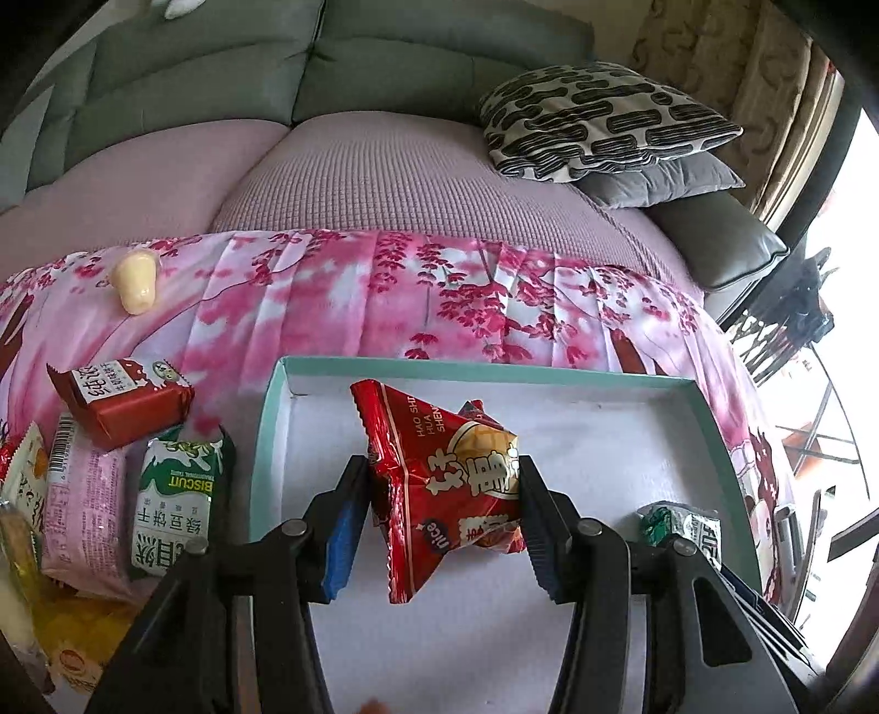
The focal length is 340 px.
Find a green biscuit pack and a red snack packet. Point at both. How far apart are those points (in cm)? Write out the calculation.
Green biscuit pack: at (176, 495), depth ≈ 10.5 cm
Red snack packet: at (445, 484), depth ≈ 10.4 cm
Difference in the image plane ≈ 11.4 cm
Depth difference = 10.5 - 10.4 = 0.1 cm
Straight-line distance = √(difference in the image plane² + depth difference²) = √(11.4² + 0.1²) = 11.4 cm
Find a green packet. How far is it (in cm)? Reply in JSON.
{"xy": [682, 528], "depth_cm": 13.8}
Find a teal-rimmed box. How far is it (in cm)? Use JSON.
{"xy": [495, 374], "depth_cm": 17.8}
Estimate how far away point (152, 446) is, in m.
0.110
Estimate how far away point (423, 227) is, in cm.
30.3
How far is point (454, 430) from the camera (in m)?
0.111
